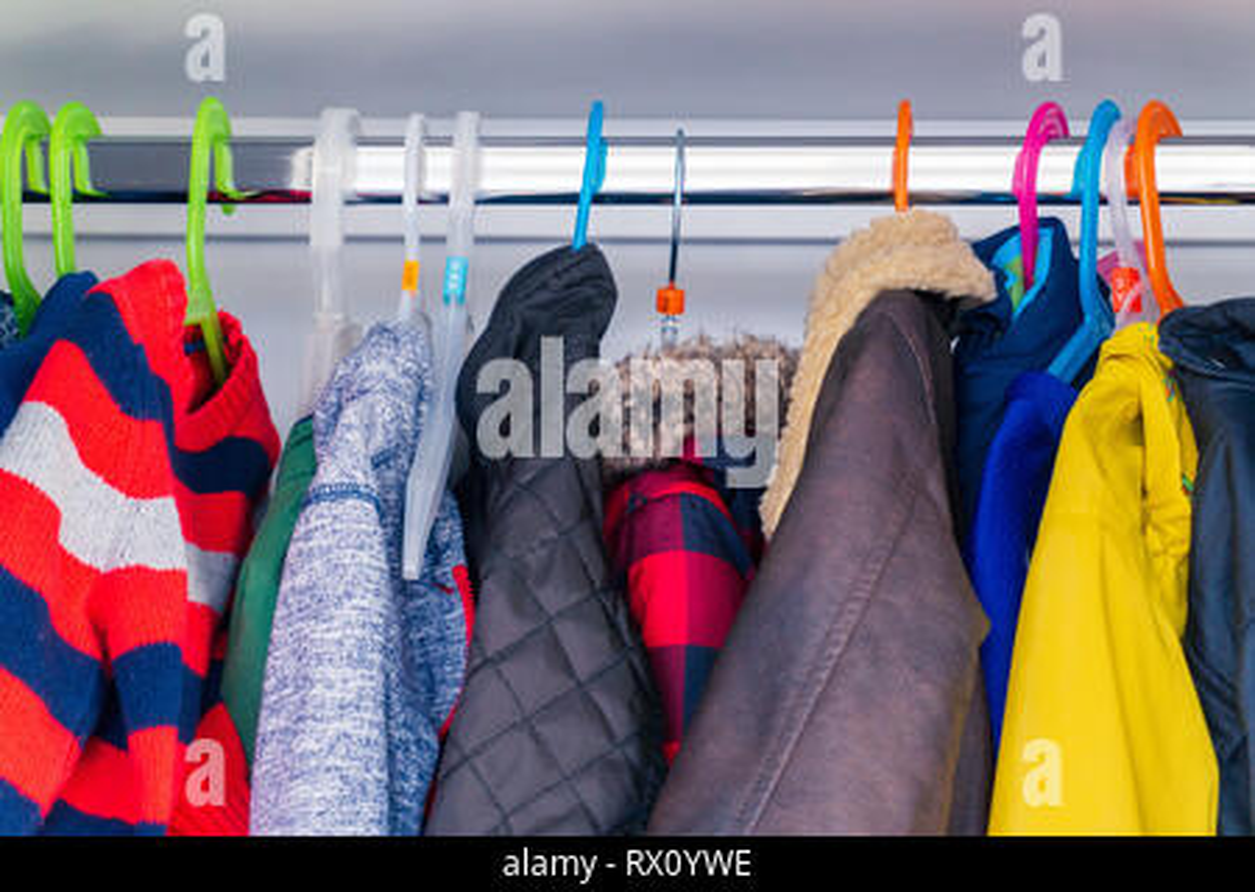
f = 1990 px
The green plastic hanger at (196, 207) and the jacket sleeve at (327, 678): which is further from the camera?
The green plastic hanger is further away.
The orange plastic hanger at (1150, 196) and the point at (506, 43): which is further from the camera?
The point at (506, 43) is further away.
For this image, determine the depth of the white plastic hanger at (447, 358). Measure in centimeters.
That's 86.5 cm.
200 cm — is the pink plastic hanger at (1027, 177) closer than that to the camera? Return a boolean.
true
